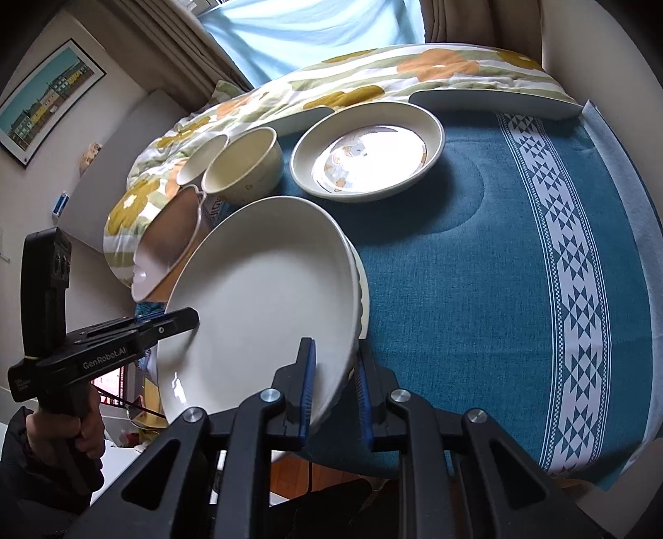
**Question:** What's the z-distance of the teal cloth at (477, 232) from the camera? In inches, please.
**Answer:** 7.7 in

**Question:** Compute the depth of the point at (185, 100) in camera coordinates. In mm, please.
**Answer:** 1127 mm

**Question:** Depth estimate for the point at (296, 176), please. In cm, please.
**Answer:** 25.5 cm

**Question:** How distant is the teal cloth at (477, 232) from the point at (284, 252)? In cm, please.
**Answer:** 16.2 cm

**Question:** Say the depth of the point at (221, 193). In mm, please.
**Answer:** 268 mm

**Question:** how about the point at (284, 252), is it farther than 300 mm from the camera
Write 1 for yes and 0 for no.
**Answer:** 0

